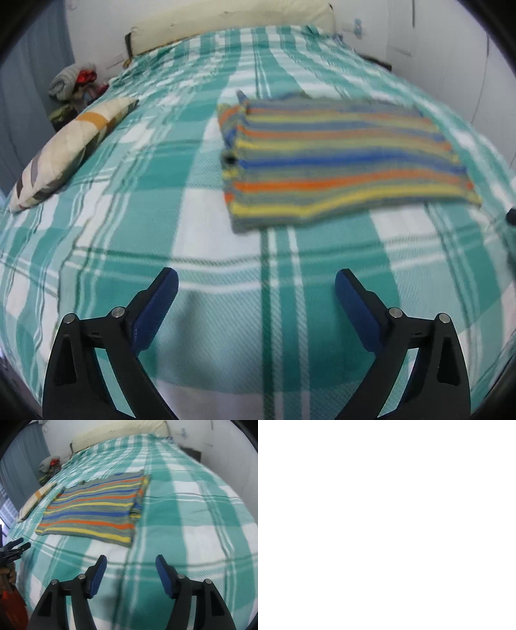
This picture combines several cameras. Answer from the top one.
**Question:** Give me the range from the camera to the green-and-white plaid bedspread at 129,193.
**Answer:** Approx. 19.1 cm

**Question:** Give me the range from the camera to the folded striped knit garment at 338,161.
**Answer:** Approx. 19.6 cm

**Question:** Give me the range from the camera to the point at 224,71.
**Answer:** Approx. 57.1 cm

**Question:** Give me the range from the camera to the point at 173,304.
**Answer:** Approx. 12.1 cm

**Question:** Give me the range from the camera to the point at 274,90.
**Answer:** Approx. 35.4 cm

**Question:** Give me the range from the camera to the point at 220,277.
**Answer:** Approx. 13.4 cm

